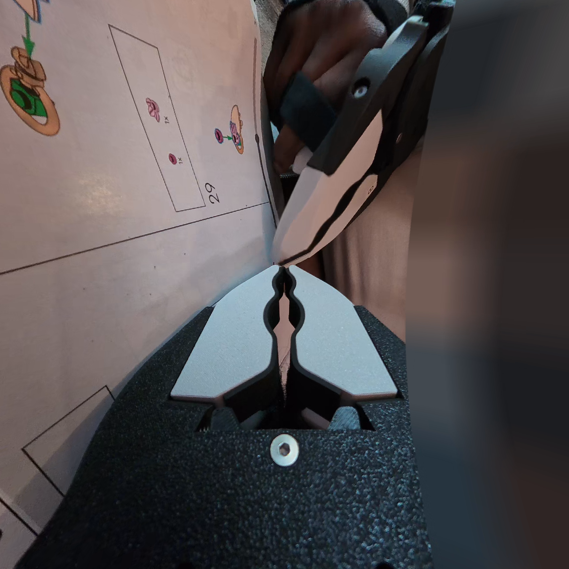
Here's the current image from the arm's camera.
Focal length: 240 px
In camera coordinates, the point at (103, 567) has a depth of 4 centimeters.
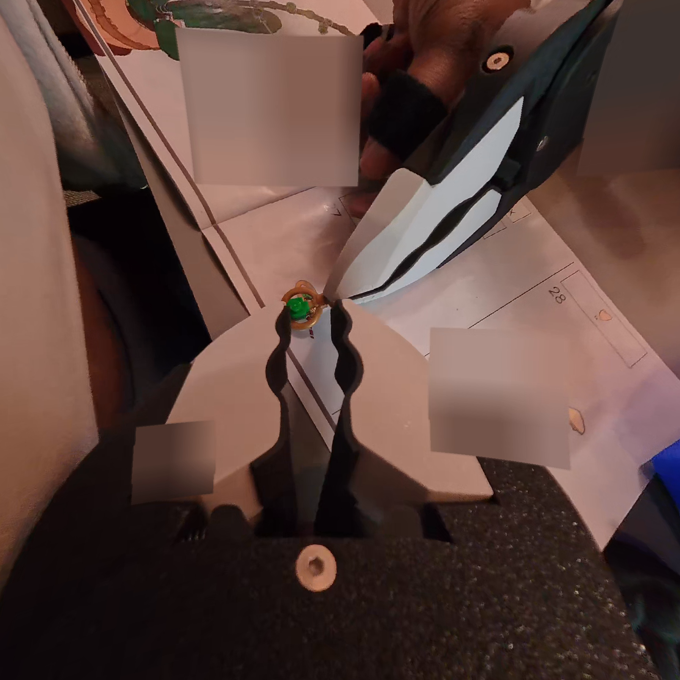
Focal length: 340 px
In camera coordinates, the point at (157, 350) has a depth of 18 centimeters.
